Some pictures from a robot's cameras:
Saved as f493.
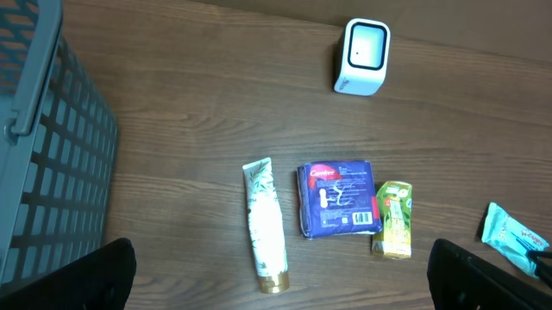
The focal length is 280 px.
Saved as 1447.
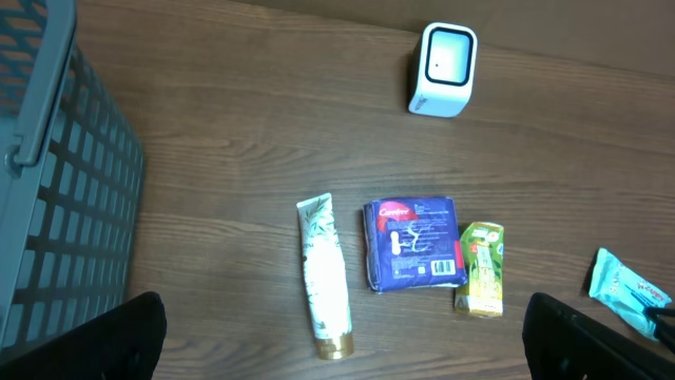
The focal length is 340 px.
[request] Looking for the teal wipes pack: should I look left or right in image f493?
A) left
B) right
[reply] B
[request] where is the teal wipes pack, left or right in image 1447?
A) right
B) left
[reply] A
